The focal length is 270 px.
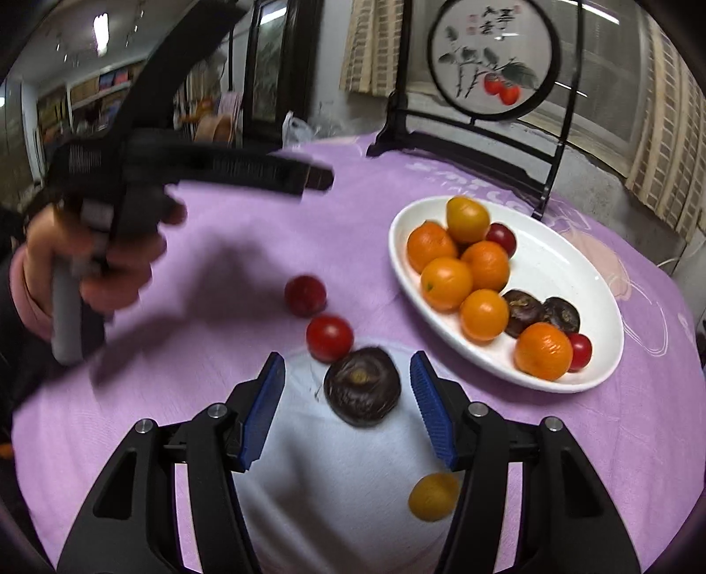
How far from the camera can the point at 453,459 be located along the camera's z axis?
6.1 cm

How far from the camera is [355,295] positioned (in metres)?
0.213

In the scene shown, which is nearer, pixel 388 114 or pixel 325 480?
pixel 325 480

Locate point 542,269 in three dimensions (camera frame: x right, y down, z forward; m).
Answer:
(0.218, -0.022, 0.250)

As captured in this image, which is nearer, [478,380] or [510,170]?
[478,380]

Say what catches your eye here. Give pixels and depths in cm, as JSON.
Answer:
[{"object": "dark brown fruit", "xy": [362, 387], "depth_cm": 13.8}, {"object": "white oval plate", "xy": [569, 265], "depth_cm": 24.0}, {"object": "small orange fruit", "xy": [433, 497], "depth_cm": 9.6}]

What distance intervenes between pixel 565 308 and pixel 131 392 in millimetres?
338

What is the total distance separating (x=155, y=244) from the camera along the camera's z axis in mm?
122

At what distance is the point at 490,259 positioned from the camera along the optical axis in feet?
0.601

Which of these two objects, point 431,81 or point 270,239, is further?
point 431,81

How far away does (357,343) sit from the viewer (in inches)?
7.15

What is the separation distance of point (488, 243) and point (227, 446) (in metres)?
0.209

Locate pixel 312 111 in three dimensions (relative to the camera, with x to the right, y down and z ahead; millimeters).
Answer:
(-225, -1072, 1381)

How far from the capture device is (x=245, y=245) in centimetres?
25.4

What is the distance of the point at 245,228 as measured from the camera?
275 millimetres

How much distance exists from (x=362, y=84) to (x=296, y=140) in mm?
394

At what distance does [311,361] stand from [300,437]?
0.051m

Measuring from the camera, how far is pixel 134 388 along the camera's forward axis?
135 millimetres
